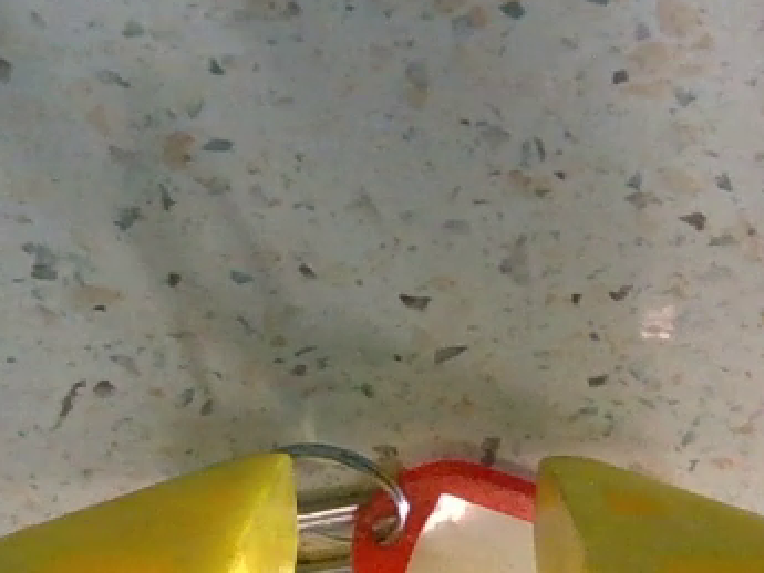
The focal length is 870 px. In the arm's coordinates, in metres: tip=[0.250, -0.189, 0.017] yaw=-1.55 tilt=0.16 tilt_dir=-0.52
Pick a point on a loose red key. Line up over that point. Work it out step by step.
Loose red key: at (459, 571)
Where the gripper would land: (409, 457)
Gap right in the image: about 0.006 m
Gap up in the image: about -0.014 m
Image right, in the arm's axes = (cos(yaw), sin(yaw)) = (cos(-1.55), sin(-1.55)) = (0.021, -1.000)
Image up, in the arm's axes = (-sin(yaw), cos(yaw)) = (1.000, 0.021)
Move = gap right * image right + gap up * image up = 0.006 * (0.021, -1.000) + (-0.014) * (1.000, 0.021) = (-0.014, -0.006) m
Goal = tip + move = (0.250, -0.189) + (-0.014, -0.006) = (0.236, -0.195) m
Distance to move = sqrt((-0.014)^2 + (-0.006)^2) = 0.015 m
Already lined up (within 0.02 m)? 0.015 < 0.02, so yes
